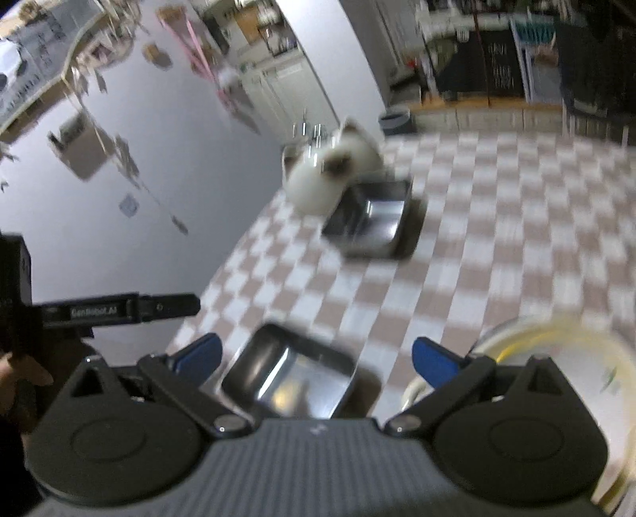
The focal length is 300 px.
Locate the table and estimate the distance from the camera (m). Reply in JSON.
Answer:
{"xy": [496, 247], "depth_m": 0.318}

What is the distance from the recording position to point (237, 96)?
3.257 ft

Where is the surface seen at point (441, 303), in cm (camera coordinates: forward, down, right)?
(30.8, 3.6, 13.7)

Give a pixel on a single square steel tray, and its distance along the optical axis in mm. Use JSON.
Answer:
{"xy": [286, 374], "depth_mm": 338}

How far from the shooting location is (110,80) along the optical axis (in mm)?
585

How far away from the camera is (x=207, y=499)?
0.034m

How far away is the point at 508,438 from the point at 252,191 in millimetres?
1181

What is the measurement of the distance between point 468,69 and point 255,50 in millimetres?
1855

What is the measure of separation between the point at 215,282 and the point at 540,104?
6.708 ft

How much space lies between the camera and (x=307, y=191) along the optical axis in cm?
46.3

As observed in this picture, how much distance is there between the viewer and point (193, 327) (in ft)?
1.494

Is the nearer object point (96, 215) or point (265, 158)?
point (96, 215)

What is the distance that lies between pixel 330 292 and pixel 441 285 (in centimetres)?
14.3

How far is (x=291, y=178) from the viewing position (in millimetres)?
466

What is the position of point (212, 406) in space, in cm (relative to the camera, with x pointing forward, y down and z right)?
(6.2, 3.2, -2.5)

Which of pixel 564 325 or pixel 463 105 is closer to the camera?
pixel 564 325

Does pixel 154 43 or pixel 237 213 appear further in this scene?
pixel 237 213

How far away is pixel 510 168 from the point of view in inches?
15.10

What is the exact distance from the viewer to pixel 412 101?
71.76 inches

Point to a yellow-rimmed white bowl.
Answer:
(557, 358)
